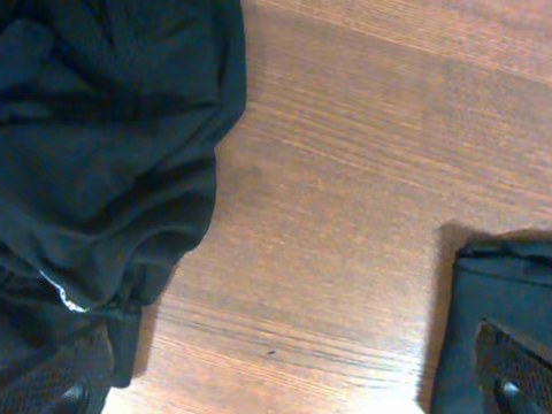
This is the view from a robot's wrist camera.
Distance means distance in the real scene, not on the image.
dist point (x=292, y=37) to point (x=374, y=307)? Around 22.7 centimeters.
Give me the range from the camera to point (x=469, y=313). Depth: 28.7 centimeters.
is point (x=140, y=161) nearer to camera compared to point (x=360, y=353)
Write 1 for yes and 0 for no. 1
what is distance of point (x=374, y=307) to the camera Close to 29.7 centimeters.
Measure the straight-line distance from point (x=360, y=353) to point (x=520, y=82). About 25.2 centimeters.
Checking: how far is point (x=292, y=37) from my camera right now? Roughly 29.8 centimeters.
Estimate the camera's range to point (x=450, y=253). 29.1 centimeters from the camera.
need distance point (x=140, y=161) to point (x=469, y=313) ~27.3 centimeters
